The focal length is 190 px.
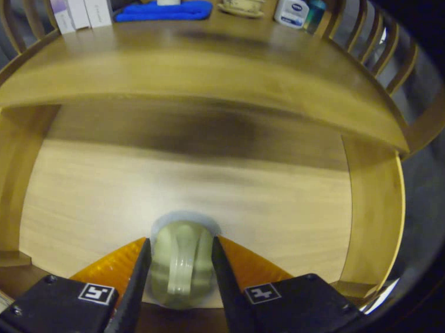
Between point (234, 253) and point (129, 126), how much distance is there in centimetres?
20.7

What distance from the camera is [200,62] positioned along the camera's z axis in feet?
0.43

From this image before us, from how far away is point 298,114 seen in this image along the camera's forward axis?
0.13 meters

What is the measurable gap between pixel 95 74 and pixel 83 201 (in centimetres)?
15.6

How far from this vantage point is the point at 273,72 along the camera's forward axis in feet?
0.47

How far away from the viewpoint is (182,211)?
186mm

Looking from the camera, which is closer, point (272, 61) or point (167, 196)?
point (272, 61)

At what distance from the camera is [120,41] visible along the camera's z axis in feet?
0.45

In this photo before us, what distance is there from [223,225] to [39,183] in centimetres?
24.3

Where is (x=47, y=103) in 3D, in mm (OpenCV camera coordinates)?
(-141, -63, 96)

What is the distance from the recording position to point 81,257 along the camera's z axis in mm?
138

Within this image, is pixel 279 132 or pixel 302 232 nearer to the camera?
pixel 302 232

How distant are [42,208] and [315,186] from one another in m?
0.35

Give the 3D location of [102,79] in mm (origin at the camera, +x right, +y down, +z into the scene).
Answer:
(-87, -78, 107)

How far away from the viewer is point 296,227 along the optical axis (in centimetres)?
20.2

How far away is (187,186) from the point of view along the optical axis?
7.86 inches

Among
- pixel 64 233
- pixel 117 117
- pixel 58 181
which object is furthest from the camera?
pixel 117 117

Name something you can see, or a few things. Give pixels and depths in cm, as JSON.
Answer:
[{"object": "pale green ceramic mug", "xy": [181, 263], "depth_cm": 11.8}, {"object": "open wooden drawer", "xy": [179, 186], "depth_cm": 19.8}]
